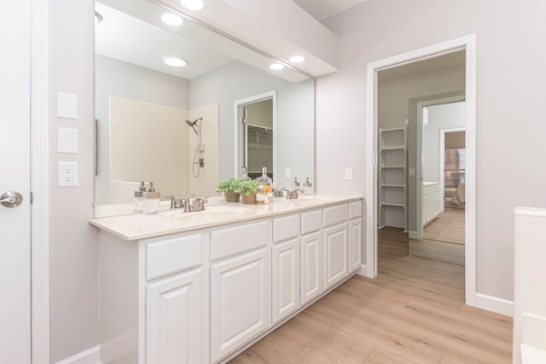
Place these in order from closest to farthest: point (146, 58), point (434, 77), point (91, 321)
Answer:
point (91, 321), point (146, 58), point (434, 77)

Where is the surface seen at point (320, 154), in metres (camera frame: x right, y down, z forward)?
(0.53, -0.31, 3.13)

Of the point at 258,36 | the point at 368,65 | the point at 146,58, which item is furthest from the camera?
the point at 368,65

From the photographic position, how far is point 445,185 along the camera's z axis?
590cm

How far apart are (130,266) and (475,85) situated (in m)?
2.64

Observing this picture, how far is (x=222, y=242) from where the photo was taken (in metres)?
1.47

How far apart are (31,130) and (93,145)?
26 cm

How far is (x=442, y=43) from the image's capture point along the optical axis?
231cm

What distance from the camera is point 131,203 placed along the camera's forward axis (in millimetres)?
1733

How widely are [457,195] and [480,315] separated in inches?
170

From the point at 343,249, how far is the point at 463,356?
1.12 meters

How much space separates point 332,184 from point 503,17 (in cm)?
190

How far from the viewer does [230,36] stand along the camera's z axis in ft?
7.25

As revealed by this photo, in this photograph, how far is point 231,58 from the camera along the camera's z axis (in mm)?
2348

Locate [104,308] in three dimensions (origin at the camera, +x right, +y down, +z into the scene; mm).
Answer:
(-905, 683, 1505)

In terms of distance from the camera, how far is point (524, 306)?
3.08ft

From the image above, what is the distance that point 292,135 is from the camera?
3029 millimetres

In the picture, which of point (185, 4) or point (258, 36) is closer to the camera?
point (185, 4)

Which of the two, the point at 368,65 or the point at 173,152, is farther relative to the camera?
the point at 368,65

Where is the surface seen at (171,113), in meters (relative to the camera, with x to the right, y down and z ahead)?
(-0.72, -0.49, 2.00)

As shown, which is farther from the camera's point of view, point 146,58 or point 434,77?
point 434,77

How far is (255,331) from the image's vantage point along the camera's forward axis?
1.66 meters

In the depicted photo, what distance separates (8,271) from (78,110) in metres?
0.84
